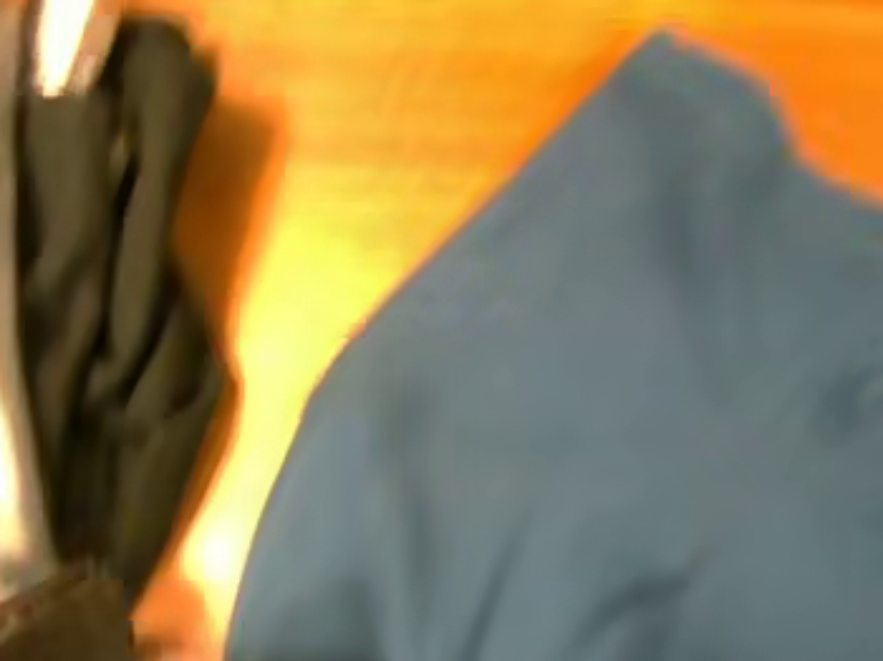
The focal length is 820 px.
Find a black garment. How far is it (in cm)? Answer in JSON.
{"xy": [119, 359], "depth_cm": 27.3}
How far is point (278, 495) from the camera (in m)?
0.293
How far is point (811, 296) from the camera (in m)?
0.325
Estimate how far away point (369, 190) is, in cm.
32.7
